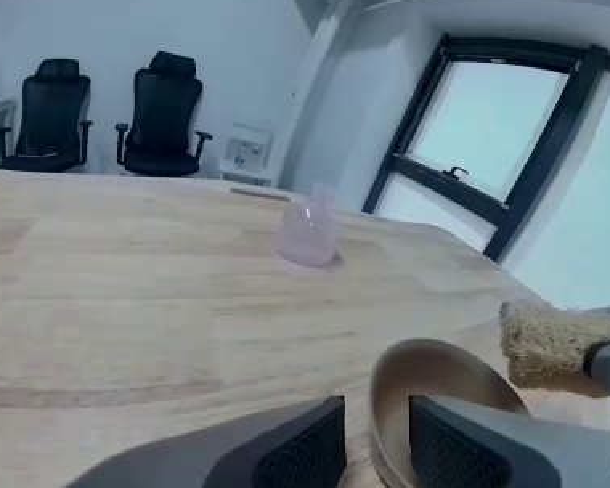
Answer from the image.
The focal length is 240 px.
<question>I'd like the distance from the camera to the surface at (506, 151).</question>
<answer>Roughly 86.4cm from the viewpoint.</answer>
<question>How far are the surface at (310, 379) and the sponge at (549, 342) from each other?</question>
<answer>15.4cm or so.</answer>
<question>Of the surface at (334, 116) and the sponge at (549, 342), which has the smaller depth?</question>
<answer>The sponge at (549, 342) sits closer.</answer>
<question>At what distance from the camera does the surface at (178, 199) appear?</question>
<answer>I'd estimate 37.8cm.</answer>
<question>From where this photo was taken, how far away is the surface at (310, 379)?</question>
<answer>15.5cm or so.</answer>
